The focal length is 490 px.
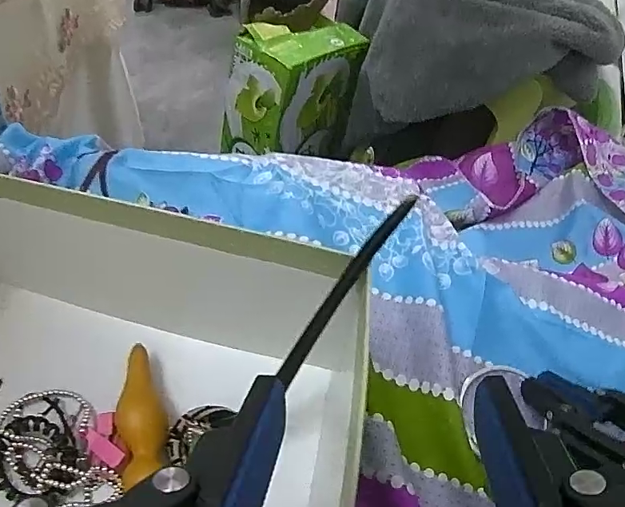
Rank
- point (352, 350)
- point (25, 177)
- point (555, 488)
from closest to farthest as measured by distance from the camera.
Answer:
point (555, 488)
point (352, 350)
point (25, 177)

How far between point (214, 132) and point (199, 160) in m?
0.716

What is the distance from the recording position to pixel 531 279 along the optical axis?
354mm

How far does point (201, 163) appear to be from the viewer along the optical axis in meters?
0.375

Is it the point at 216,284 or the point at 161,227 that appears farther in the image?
the point at 216,284

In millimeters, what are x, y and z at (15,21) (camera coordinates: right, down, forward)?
(-300, -225, 378)

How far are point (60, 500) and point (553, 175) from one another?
1.976 ft

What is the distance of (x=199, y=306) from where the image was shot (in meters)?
0.253

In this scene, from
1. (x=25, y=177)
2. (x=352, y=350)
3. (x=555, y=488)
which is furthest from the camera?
(x=25, y=177)

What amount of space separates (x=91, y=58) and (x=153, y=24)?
2.813 feet

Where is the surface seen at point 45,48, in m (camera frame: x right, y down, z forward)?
(-0.307, -0.228, 0.459)

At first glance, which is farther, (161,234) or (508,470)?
(161,234)

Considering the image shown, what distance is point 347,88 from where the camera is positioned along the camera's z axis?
2.525 ft

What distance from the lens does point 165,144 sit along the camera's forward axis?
3.326ft

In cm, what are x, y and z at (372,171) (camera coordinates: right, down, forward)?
(4.8, -6.8, 40.0)

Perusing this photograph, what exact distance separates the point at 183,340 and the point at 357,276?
0.443ft

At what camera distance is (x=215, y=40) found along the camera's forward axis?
130.1 cm

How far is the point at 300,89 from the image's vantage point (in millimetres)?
663

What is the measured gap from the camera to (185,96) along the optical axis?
44.42 inches

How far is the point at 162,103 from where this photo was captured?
3.608ft

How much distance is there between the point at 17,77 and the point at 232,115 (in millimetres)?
370

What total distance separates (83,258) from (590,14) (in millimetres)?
577

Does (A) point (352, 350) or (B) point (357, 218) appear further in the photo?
(B) point (357, 218)
